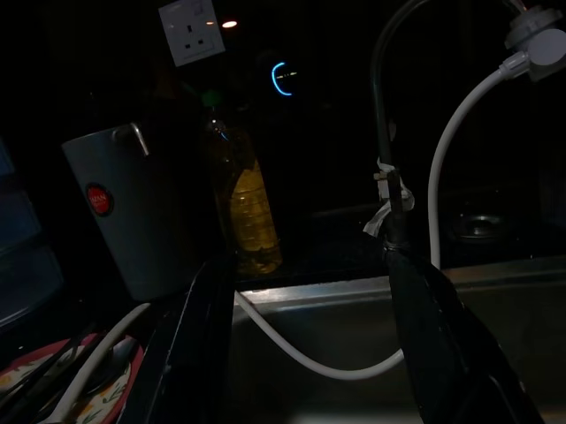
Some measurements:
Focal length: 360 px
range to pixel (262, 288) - 19 inches
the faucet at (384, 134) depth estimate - 18 inches
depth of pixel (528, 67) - 12 inches
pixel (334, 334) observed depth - 18 inches
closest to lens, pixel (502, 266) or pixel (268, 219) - pixel (502, 266)
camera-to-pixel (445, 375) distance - 3 inches
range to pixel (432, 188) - 16 inches
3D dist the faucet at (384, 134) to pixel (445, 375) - 16 inches
